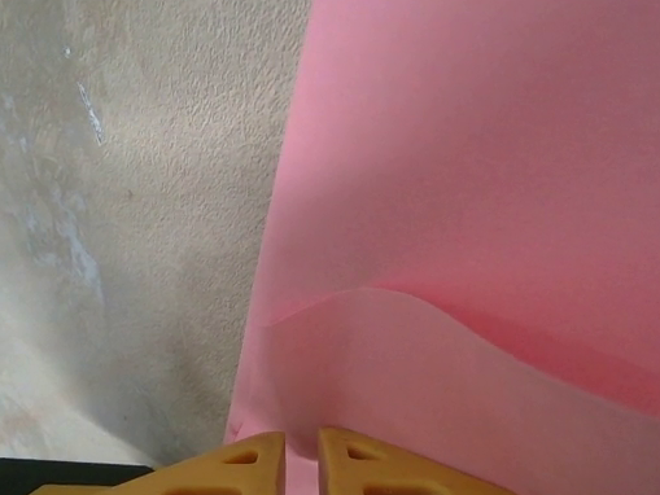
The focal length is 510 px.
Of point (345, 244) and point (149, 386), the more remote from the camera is point (149, 386).
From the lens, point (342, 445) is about 81 millimeters away.
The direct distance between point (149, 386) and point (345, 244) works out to 85 millimeters.
